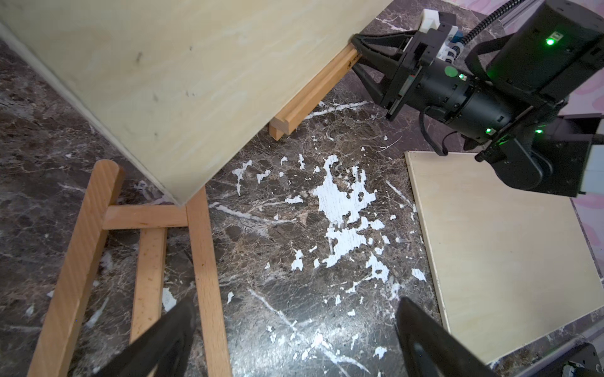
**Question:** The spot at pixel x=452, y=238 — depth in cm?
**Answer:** Approximately 32.8 cm.

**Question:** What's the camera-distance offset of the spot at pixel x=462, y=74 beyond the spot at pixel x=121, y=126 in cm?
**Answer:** by 14.9 cm

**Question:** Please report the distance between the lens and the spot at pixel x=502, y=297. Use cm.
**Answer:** Depth: 33.6 cm.

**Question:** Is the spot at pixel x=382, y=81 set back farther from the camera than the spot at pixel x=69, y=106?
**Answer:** Yes

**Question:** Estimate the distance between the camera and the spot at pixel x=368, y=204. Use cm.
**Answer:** It's roughly 30.1 cm from the lens.

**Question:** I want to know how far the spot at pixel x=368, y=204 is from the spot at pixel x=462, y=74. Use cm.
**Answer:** 18.0 cm or so.

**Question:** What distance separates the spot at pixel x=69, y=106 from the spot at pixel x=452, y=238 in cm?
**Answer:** Somewhere around 50.9 cm.

